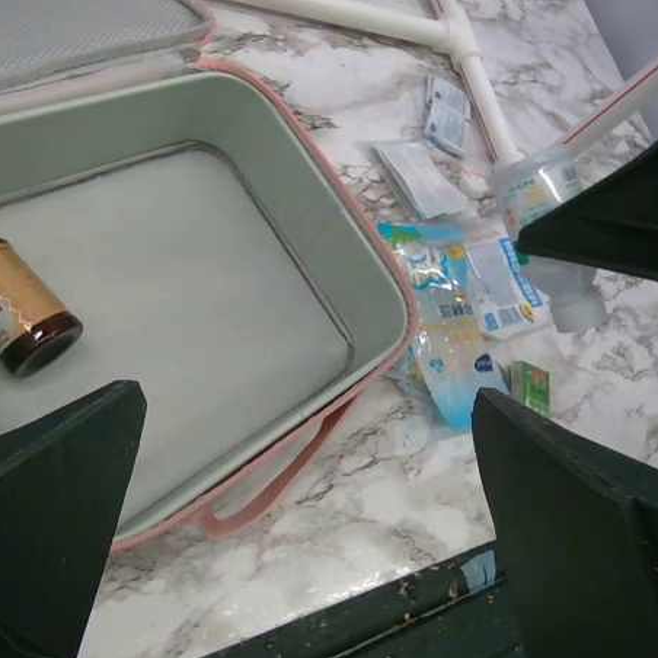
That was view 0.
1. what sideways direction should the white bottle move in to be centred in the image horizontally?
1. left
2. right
1
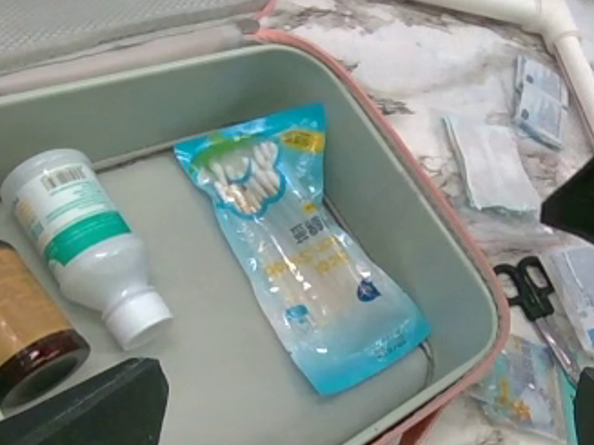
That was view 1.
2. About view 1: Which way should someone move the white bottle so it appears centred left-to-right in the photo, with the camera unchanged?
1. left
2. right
2
